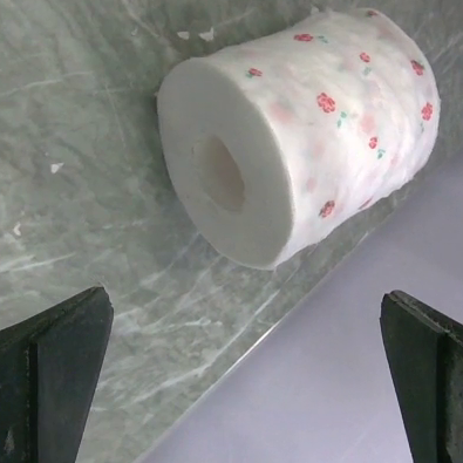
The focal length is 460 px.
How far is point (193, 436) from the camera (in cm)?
44.4
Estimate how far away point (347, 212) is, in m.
0.231
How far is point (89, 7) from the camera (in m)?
0.201
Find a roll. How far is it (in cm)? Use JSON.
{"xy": [292, 128], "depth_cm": 19.0}
